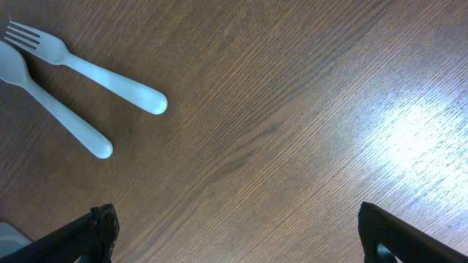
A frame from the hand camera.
- Suppose the image is cut in two down the middle and only the left piece is saved. Is the white fork @ x=145, y=97 in the saved piece?
Options: yes | no
- yes
- If the white fork @ x=145, y=97 were pushed sideways toward the image's middle, would it go right or left?
Options: left | right
- right
